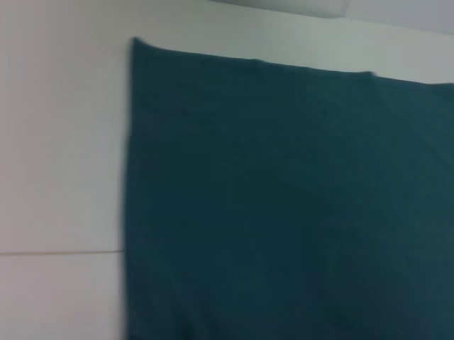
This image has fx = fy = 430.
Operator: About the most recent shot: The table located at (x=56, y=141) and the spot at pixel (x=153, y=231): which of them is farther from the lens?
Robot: the table located at (x=56, y=141)
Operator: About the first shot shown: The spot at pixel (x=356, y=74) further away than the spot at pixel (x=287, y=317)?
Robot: yes
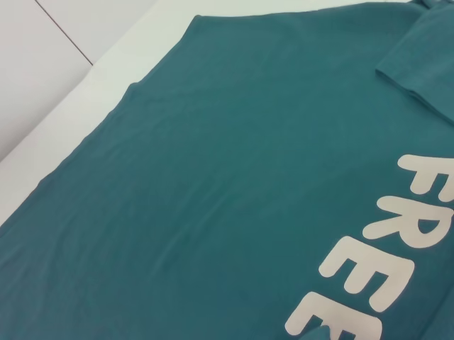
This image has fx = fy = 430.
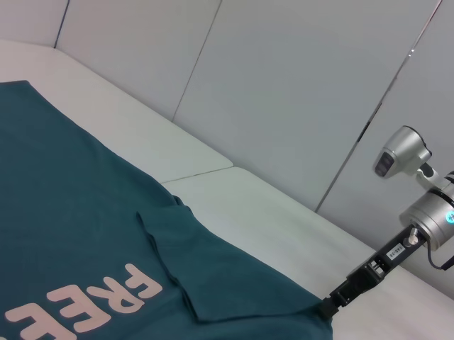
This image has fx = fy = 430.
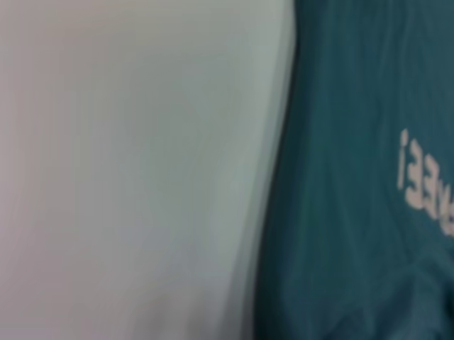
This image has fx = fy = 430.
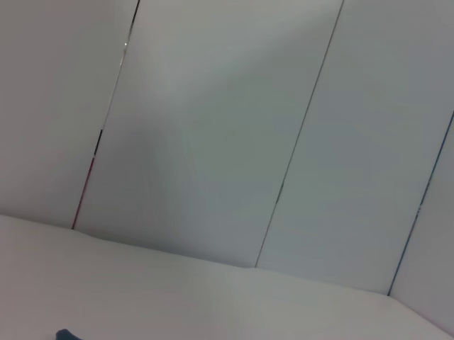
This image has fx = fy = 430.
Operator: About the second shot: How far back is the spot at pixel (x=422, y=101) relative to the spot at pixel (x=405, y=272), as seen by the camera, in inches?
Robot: 2.8 in
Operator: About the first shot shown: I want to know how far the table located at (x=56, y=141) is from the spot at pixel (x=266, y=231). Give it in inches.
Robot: 8.5 in
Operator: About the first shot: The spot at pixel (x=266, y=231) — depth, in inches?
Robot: 15.2 in
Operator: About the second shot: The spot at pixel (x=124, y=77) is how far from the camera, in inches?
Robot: 27.9 in
